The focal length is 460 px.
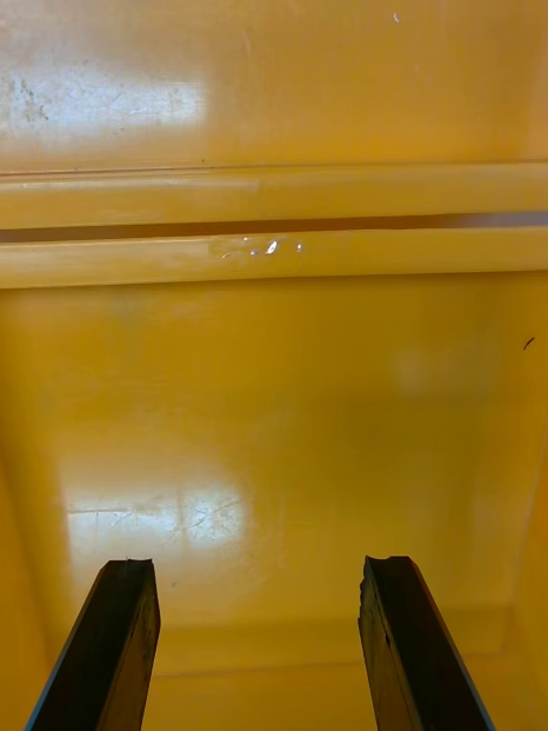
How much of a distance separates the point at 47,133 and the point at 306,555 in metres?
0.26

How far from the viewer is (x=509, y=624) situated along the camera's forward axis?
307 mm

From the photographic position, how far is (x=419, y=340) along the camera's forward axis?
23.6 cm

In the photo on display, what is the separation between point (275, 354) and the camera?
0.765 feet

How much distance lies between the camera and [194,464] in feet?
0.82

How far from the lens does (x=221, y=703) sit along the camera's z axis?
29.9 centimetres

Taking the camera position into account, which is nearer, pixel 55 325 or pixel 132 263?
pixel 132 263

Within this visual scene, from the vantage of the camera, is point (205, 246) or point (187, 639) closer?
point (205, 246)

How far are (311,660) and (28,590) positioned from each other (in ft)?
0.60

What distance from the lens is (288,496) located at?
0.861 feet

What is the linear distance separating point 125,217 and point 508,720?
36.3 cm

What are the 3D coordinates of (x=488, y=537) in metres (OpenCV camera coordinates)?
(0.130, 0.104, 0.282)

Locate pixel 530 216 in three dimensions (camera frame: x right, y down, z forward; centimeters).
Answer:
(8.7, -5.1, 15.7)

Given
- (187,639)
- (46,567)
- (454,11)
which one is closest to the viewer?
(454,11)

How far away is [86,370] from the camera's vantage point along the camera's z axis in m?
0.23

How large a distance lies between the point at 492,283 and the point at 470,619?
0.22 meters

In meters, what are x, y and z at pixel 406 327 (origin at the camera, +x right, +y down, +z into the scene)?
(0.066, -0.019, 0.233)

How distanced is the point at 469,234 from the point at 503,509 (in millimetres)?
190

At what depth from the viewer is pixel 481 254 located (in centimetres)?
15.8

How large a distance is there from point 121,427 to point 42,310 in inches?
2.79

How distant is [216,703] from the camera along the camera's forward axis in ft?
0.98

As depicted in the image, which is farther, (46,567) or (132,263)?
(46,567)

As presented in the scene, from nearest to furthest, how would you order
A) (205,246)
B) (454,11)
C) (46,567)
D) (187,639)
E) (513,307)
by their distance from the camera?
(205,246), (454,11), (513,307), (46,567), (187,639)
